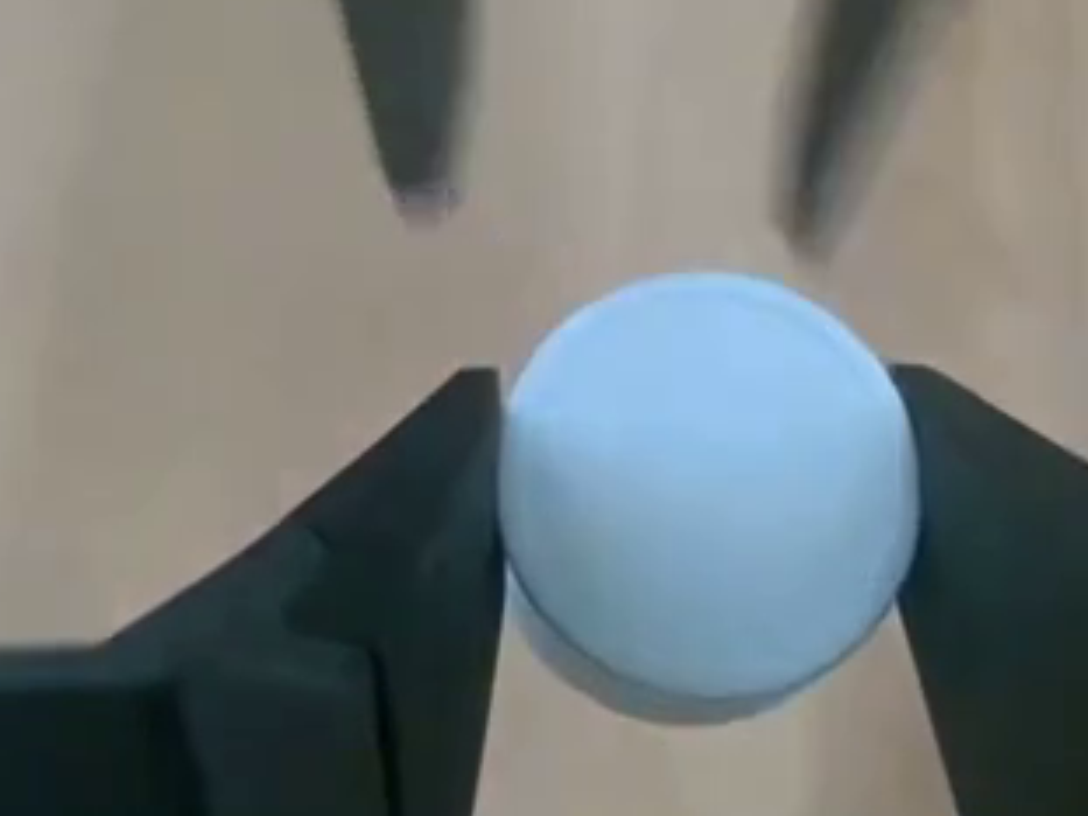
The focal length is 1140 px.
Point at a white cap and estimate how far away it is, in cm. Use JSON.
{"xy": [711, 453], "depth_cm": 9.8}
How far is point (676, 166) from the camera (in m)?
0.306
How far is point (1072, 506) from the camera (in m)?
0.077
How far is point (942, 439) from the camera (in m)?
0.090
